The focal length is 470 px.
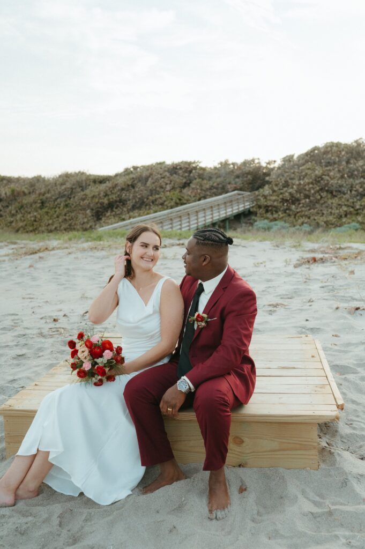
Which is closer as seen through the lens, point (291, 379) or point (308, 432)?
point (308, 432)

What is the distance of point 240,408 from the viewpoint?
131 inches

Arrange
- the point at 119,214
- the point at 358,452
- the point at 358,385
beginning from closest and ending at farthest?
1. the point at 358,452
2. the point at 358,385
3. the point at 119,214

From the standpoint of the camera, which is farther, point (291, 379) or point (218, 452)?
point (291, 379)

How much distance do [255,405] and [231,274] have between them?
957mm

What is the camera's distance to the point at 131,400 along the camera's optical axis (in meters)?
3.24

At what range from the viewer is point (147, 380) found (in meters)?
3.32

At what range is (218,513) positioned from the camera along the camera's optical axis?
2.88 meters

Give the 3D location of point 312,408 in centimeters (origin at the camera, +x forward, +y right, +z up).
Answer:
(329, 91, -94)

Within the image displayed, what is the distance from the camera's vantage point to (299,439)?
333 cm

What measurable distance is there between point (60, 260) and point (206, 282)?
29.9ft

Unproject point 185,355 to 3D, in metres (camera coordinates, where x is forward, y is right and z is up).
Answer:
(3.46, 0.02, -0.60)

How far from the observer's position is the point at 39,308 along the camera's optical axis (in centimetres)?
799

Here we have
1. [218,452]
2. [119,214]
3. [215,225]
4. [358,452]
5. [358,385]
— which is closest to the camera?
[218,452]

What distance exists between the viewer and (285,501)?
3.02m

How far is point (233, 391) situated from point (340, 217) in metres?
20.6

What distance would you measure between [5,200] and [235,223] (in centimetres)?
1598

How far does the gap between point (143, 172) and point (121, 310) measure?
2606cm

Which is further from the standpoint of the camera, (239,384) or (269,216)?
(269,216)

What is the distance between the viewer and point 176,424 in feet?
11.4

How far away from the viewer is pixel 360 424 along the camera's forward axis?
396 cm

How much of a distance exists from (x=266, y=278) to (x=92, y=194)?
20.7 meters

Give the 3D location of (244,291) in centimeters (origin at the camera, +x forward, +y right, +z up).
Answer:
(331, 44, -12)
